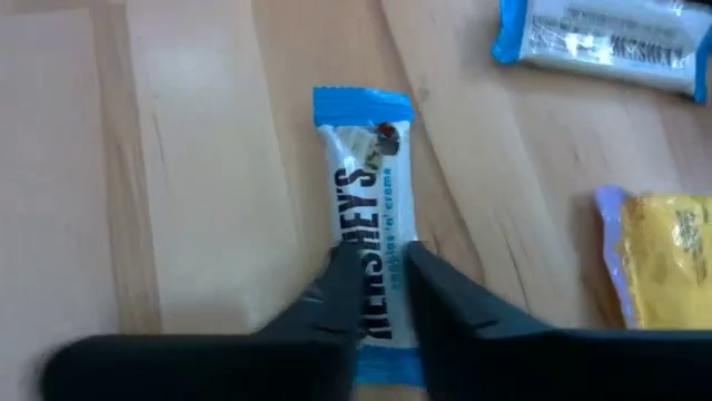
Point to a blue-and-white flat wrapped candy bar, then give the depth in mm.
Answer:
[366, 201], 87 mm

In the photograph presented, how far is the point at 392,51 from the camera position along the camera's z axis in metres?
0.100

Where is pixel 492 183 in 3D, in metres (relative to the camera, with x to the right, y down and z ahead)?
(0.037, -0.004, 0.096)

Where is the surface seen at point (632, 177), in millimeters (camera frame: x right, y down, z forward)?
(78, -6, 100)

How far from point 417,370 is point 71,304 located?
80mm

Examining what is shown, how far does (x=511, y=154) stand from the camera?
0.098 metres

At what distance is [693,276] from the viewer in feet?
0.281

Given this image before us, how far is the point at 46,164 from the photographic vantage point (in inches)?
3.41

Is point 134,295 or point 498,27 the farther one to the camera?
point 498,27

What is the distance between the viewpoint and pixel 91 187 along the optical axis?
0.086 metres

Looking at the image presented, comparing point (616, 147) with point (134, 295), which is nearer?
point (134, 295)

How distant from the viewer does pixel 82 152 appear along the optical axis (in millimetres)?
88

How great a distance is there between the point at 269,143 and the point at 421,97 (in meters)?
0.042

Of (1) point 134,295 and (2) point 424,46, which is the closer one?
(1) point 134,295

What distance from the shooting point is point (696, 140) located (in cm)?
10.3

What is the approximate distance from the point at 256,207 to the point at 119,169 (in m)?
0.035

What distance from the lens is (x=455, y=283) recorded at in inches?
3.03

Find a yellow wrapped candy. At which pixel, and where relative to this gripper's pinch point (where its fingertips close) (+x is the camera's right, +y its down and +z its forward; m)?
[668,262], offset (0.065, -0.003, -0.023)
